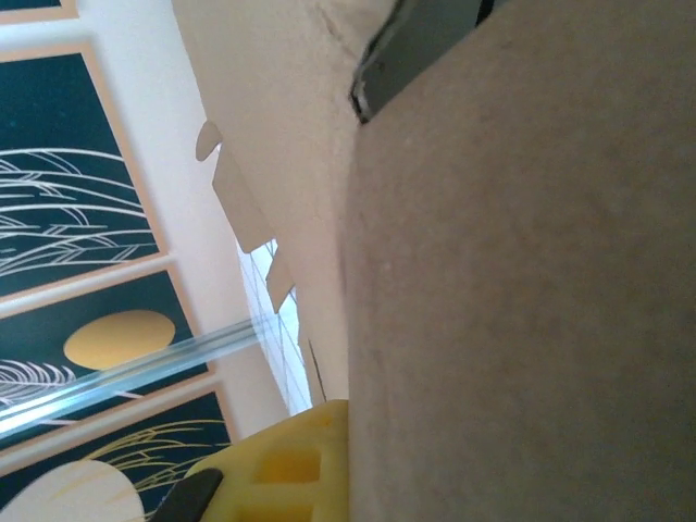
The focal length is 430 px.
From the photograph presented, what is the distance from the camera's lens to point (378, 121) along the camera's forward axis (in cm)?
14.5

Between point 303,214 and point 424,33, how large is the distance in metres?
0.157

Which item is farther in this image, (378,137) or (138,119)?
(138,119)

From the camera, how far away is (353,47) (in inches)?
5.98

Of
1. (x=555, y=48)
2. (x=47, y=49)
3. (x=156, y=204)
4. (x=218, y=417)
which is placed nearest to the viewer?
(x=555, y=48)

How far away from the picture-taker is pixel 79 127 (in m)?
0.487

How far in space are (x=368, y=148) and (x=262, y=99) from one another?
14.6cm

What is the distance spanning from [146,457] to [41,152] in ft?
1.757

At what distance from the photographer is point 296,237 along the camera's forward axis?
296 mm

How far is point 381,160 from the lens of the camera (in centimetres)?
13.8

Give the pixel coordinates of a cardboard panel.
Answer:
[522, 305]

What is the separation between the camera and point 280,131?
25.7cm

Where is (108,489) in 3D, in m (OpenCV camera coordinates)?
(-0.403, 0.377, 0.715)

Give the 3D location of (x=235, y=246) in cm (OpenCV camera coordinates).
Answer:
(-19.0, -3.3, 72.9)

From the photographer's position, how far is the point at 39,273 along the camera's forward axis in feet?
1.967

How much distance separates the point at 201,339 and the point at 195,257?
0.770 feet

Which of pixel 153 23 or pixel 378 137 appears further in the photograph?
pixel 153 23

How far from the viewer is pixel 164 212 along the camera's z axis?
619 millimetres
